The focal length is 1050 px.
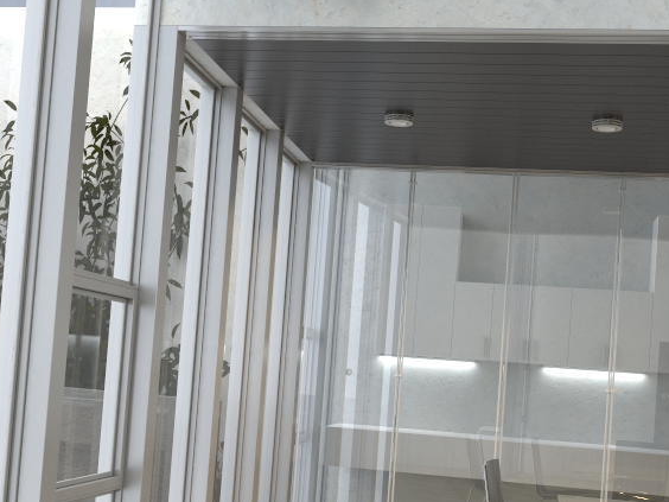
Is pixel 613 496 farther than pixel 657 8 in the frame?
Yes

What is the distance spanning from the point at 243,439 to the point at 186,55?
2315mm

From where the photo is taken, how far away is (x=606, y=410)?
653 centimetres

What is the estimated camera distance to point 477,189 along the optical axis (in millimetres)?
6888

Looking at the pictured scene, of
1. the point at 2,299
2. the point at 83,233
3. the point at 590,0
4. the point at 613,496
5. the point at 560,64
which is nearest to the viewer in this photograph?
the point at 2,299

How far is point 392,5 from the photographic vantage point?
4.26 metres

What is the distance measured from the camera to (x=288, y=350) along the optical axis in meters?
6.96

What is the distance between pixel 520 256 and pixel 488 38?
2771 mm

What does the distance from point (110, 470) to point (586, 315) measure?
3540mm

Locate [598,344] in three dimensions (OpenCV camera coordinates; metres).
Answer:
(1.66, 0.59, 6.60)

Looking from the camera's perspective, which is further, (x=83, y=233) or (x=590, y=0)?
(x=590, y=0)

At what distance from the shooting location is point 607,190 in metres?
6.71

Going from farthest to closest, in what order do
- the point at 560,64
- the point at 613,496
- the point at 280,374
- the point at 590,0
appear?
the point at 280,374, the point at 613,496, the point at 560,64, the point at 590,0

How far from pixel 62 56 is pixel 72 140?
0.28 meters

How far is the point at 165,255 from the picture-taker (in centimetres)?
437

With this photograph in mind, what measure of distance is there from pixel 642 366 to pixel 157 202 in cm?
356

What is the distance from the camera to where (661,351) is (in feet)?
21.5

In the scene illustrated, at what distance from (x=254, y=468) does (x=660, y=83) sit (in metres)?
3.01

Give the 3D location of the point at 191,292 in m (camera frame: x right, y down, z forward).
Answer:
(-0.69, 0.20, 5.09)

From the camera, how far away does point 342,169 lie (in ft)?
23.2

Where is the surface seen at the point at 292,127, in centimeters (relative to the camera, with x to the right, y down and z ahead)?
(-24, -70, 608)

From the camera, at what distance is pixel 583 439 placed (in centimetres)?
655
